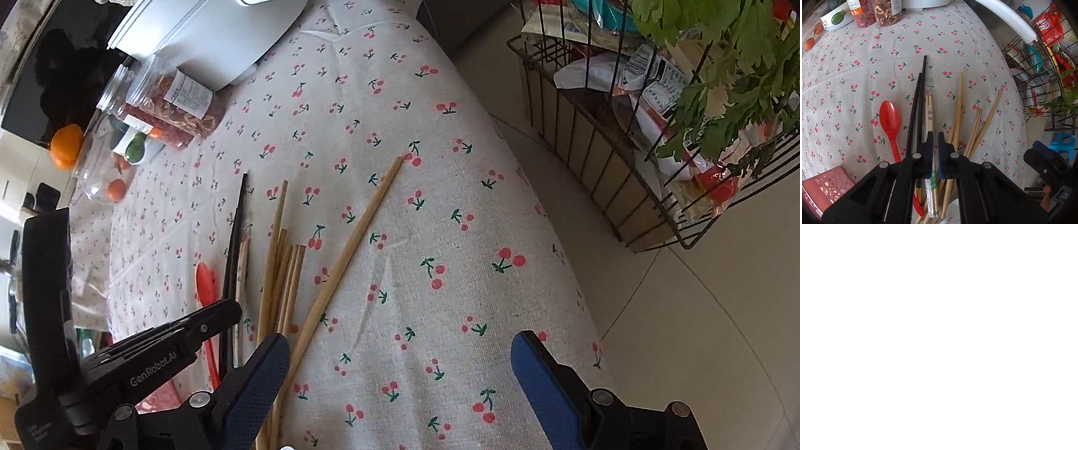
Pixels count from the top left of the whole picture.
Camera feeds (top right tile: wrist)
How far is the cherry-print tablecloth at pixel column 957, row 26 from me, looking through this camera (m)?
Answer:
Around 0.179 metres.
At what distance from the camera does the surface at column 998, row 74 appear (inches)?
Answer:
Around 6.9 inches.
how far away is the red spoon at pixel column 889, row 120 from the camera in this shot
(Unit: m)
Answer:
Around 0.126 metres.
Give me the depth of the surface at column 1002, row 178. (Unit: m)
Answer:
Around 0.048 metres.
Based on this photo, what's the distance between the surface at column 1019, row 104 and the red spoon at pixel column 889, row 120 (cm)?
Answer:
Around 24.1 centimetres.
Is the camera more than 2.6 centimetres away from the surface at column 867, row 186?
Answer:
Yes.
